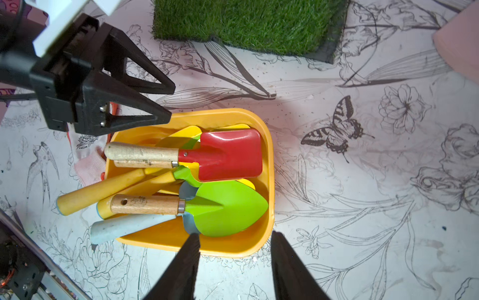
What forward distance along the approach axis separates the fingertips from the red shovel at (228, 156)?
12.1 cm
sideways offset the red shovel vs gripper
1.0 cm left
